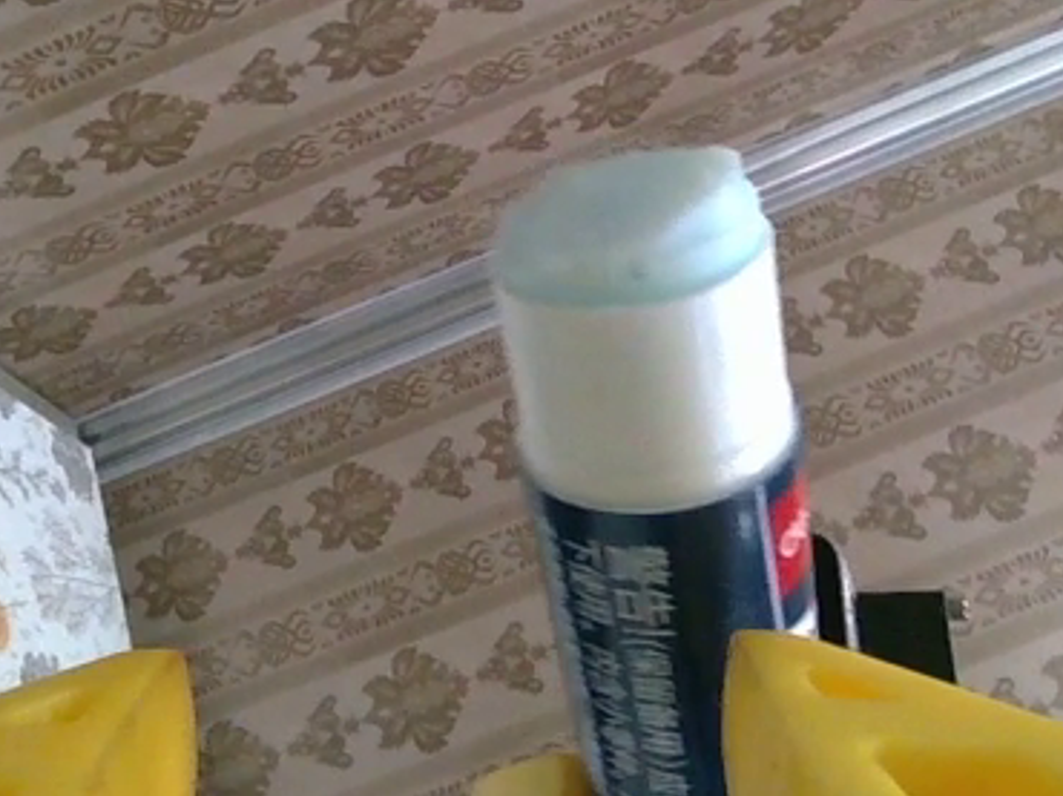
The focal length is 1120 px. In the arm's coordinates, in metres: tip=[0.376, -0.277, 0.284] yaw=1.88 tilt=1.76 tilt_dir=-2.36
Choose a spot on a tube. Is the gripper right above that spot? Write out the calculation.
Tube: at (653, 455)
Spot straight below the gripper: (450, 696)
Offset right in the picture ≈ -0.012 m, ignoring height (the point only appears right of the landing spot because of the viewpoint)
Offset up in the picture ≈ -0.005 m, ignoring height (the point only appears above the landing spot because of the viewpoint)
Picture right, in the arm's axes = (cos(yaw), sin(yaw)) = (cos(1.88), sin(1.88)) = (-0.304, 0.953)
Picture up, in the arm's axes = (-sin(yaw), cos(yaw)) = (-0.953, -0.304)
Move = offset right × picture right + offset up × picture up = -0.012 × (-0.304, 0.953) + (-0.005) × (-0.953, -0.304) = (0.008, -0.010) m
Goal = tip + move = (0.376, -0.277) + (0.008, -0.010) = (0.384, -0.287) m
Distance to move = √(0.008² + (-0.010)²) = 0.013 m
Lined up (within 0.02 m)? 0.013 < 0.02, so yes
